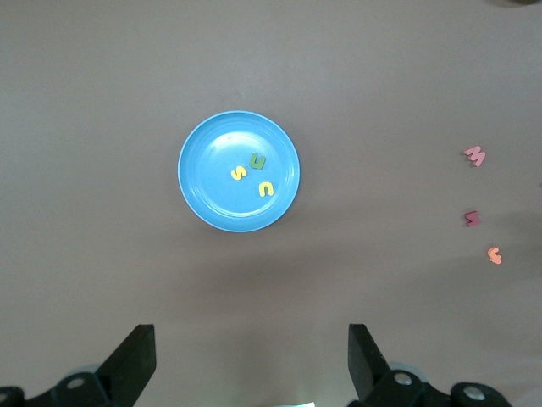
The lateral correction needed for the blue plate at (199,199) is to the left.
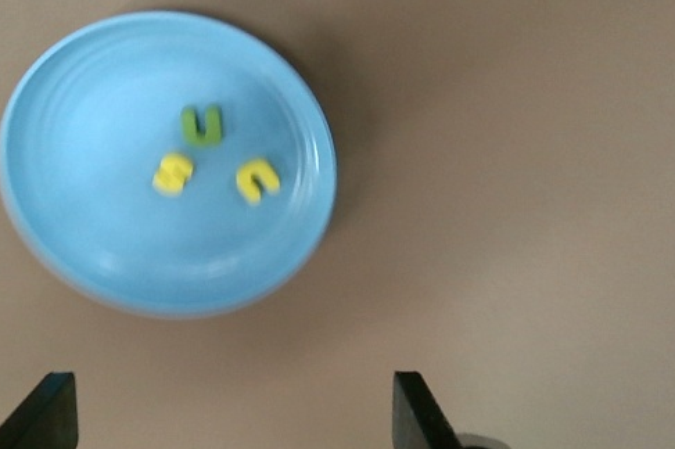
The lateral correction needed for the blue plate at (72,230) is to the left.
